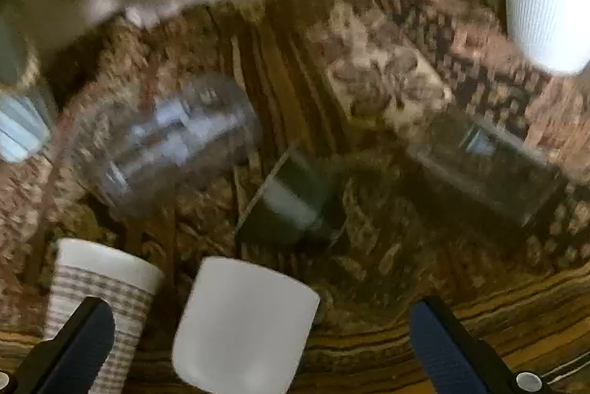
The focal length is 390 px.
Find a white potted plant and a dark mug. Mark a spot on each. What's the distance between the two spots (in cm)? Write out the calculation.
White potted plant: at (562, 6), depth ≈ 23.3 cm
Dark mug: at (293, 201), depth ≈ 20.9 cm
Difference in the image plane ≈ 30.3 cm
Depth difference = 23.3 - 20.9 = 2.4 cm
Straight-line distance = sqrt(difference in the image plane^2 + depth difference^2) = sqrt(30.3^2 + 2.4^2) = 30.4 cm
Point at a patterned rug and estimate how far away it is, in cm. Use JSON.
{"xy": [537, 326], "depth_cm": 17.8}
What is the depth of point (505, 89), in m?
0.293
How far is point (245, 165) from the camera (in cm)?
29.8
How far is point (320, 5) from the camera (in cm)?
40.8
